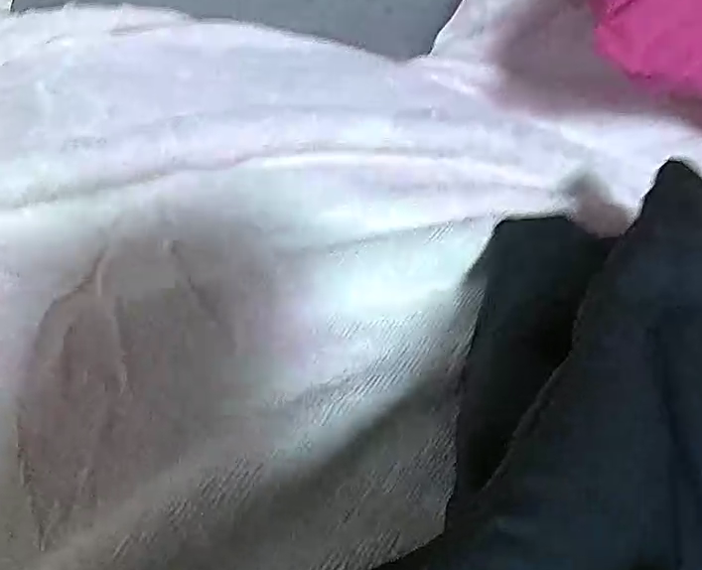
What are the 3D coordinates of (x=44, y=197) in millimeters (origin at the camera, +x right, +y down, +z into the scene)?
(-110, -37, 199)

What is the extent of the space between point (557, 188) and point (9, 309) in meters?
0.250

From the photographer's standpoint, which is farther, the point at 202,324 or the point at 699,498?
the point at 202,324

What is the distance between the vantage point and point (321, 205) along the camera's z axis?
23.1 cm

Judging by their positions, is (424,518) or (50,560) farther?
(424,518)

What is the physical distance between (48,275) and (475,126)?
202 mm

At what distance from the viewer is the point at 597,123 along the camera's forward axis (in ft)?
1.218

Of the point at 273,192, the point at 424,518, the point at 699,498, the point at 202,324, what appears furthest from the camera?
the point at 273,192

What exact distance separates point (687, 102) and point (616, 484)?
0.352 m

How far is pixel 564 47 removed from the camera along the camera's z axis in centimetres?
38.1

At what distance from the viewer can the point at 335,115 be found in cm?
26.4

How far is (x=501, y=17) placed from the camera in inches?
15.78

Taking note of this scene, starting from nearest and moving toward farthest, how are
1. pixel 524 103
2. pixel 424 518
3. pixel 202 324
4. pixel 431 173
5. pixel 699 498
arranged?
pixel 699 498, pixel 424 518, pixel 202 324, pixel 431 173, pixel 524 103

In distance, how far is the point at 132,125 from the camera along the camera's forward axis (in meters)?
0.234

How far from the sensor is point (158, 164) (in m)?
0.223

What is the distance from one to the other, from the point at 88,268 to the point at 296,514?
104mm

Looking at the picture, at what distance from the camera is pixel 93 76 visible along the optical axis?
248 mm

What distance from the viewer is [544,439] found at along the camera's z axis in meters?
0.120

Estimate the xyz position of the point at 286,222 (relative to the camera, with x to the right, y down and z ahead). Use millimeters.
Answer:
(-24, -23, 221)

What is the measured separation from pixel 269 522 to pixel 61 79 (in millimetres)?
211

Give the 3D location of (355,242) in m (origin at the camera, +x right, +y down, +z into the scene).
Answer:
(0.002, -0.015, 0.222)

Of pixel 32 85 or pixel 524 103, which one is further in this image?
pixel 524 103

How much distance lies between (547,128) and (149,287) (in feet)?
0.912
